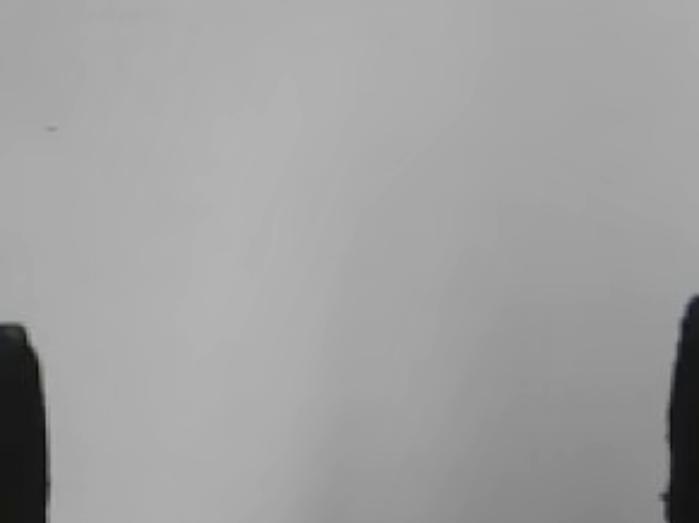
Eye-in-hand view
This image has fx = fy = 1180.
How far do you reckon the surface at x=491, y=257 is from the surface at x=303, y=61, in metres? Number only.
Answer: 0.099
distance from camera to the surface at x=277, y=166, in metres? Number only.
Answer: 0.387
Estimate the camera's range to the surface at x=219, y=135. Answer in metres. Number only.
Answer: 0.393
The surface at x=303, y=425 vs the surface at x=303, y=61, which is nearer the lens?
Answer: surface at x=303, y=425
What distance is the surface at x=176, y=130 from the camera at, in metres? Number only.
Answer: 0.394
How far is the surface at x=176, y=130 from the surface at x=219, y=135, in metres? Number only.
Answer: 0.015
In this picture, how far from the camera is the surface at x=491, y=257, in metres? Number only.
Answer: 0.369
